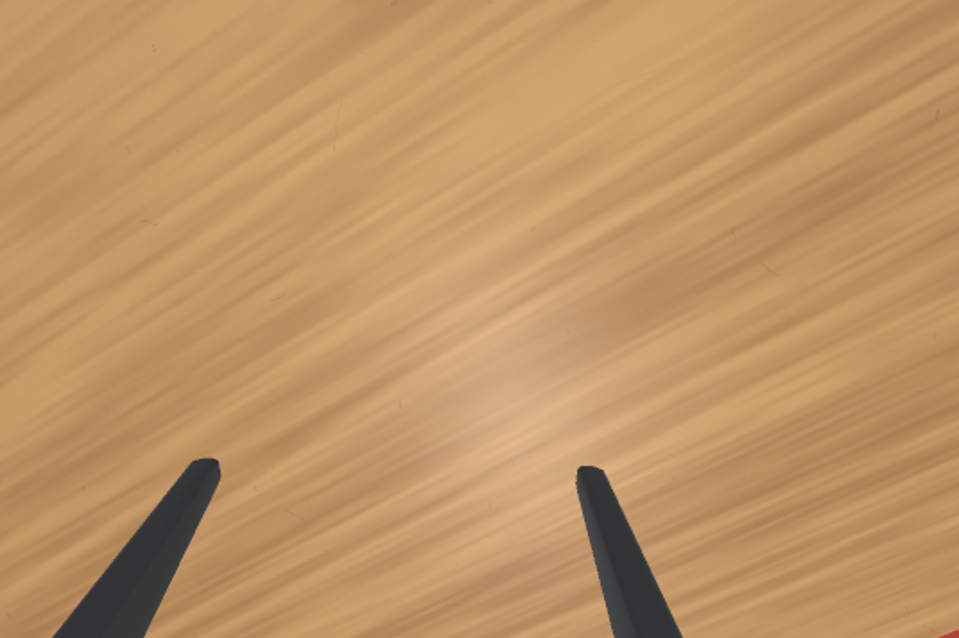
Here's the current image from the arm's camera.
The gripper's remaining advance to be level with pixel (409, 579) is 55mm.
On the wrist cam picture, pixel (409, 579) is away from where the fingers aim, vertically, by 103mm down.
The Euclidean distance from the gripper fingertips to pixel (924, 104) is 173mm.
